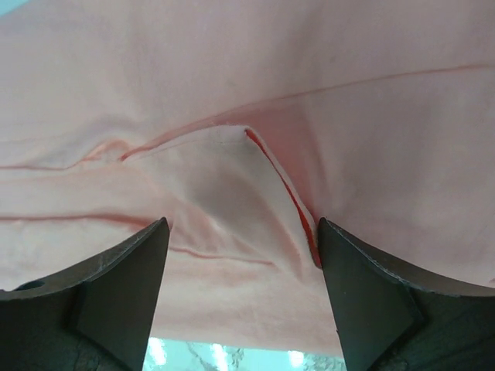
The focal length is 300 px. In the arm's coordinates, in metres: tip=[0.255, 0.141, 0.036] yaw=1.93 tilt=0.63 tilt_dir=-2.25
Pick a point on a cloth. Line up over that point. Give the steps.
Cloth: pixel (243, 121)
Spot straight below the gripper: (254, 213)
Error right in the picture ~ -0.007 m
Error up in the picture ~ 0.049 m
Picture right, in the arm's axes = (cos(yaw), sin(yaw)) = (cos(1.93), sin(1.93)) = (-0.352, 0.936)
Picture up, in the arm's axes = (-sin(yaw), cos(yaw)) = (-0.936, -0.352)
Move = error right * picture right + error up * picture up = -0.007 * (-0.352, 0.936) + 0.049 * (-0.936, -0.352) = (-0.043, -0.024) m
Target = tip + move = (0.255, 0.141) + (-0.043, -0.024) = (0.212, 0.117) m
Distance to move = sqrt((-0.043)**2 + (-0.024)**2) = 0.049 m
Lined up before moving (within 0.02 m)? 0.049 >= 0.02, so no
